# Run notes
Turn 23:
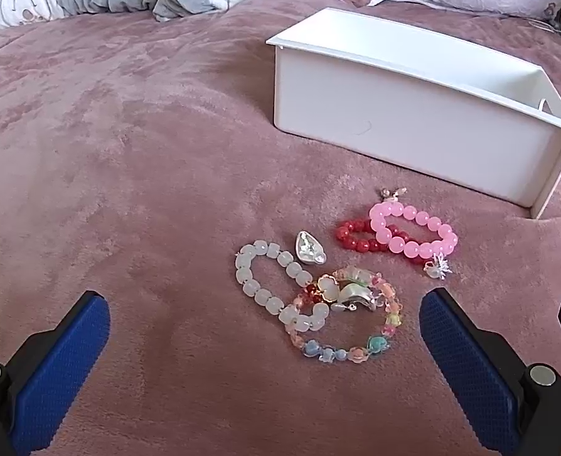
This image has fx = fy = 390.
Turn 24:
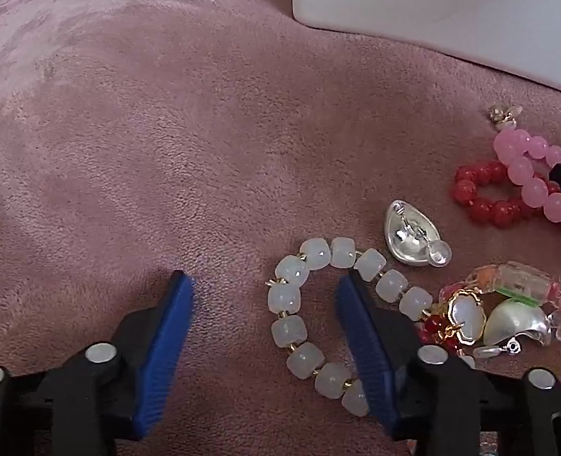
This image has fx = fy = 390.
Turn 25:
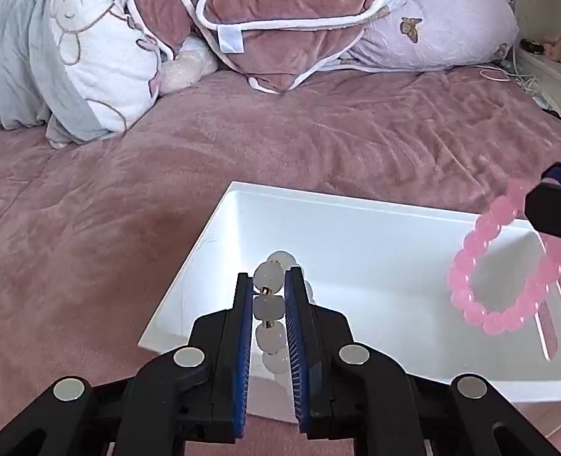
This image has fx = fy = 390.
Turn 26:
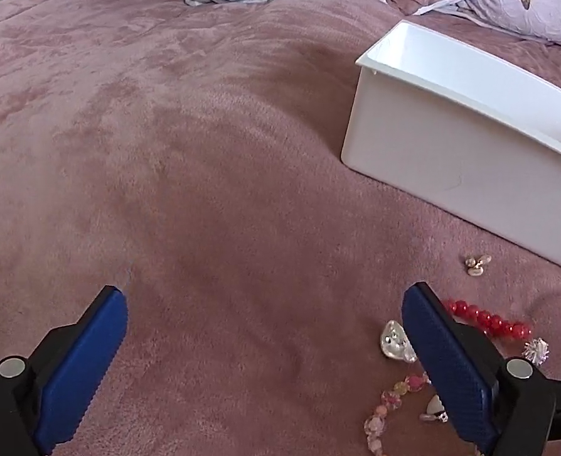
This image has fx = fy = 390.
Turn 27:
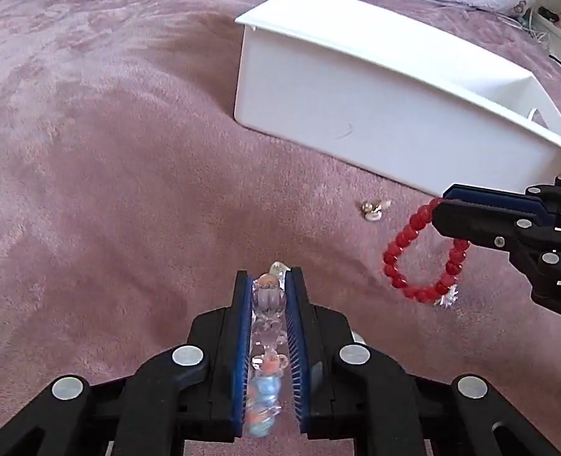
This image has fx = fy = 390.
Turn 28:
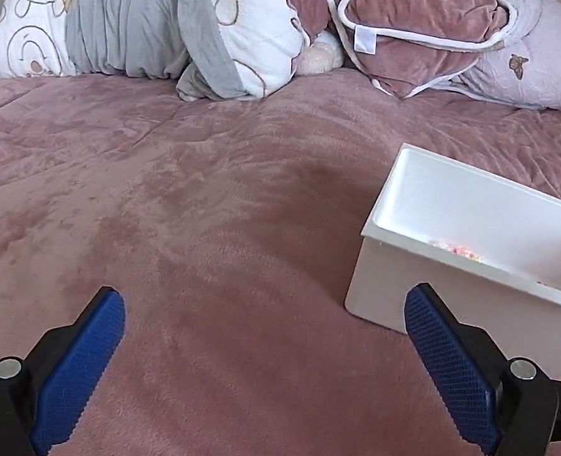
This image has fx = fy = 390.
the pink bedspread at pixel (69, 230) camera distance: 37.6 cm
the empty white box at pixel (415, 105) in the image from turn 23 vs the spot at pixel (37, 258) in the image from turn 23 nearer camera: The spot at pixel (37, 258) in the image from turn 23
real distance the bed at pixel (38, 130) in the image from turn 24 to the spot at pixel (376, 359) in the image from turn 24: 13.7 cm
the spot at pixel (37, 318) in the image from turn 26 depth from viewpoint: 15.7 cm
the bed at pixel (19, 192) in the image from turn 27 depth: 18.5 cm
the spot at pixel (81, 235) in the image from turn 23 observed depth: 22.7 cm
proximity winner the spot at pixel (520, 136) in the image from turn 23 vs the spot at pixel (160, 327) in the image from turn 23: The spot at pixel (160, 327) in the image from turn 23
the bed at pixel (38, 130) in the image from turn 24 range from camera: 12.2 cm
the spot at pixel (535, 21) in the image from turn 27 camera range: 83.3 cm
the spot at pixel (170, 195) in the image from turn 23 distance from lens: 27.0 cm
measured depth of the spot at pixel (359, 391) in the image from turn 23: 20.1 cm
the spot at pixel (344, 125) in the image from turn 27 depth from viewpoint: 29.2 cm
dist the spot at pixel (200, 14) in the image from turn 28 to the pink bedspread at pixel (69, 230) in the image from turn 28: 52.0 cm
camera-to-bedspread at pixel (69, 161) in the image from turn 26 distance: 25.8 cm
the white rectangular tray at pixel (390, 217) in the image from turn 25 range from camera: 32.1 cm
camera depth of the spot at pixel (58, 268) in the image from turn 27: 16.8 cm
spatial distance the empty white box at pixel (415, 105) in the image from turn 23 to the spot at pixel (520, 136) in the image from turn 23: 9.9 cm
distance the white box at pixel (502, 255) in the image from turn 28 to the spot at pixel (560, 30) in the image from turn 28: 79.6 cm
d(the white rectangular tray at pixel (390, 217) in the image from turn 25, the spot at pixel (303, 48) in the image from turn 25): 57.3 cm
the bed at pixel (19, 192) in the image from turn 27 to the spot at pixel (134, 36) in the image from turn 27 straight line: 26.8 cm
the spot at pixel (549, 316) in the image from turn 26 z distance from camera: 23.6 cm
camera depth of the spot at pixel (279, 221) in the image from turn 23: 29.2 cm
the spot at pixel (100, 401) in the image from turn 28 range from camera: 21.2 cm
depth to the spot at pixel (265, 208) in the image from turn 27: 25.9 cm
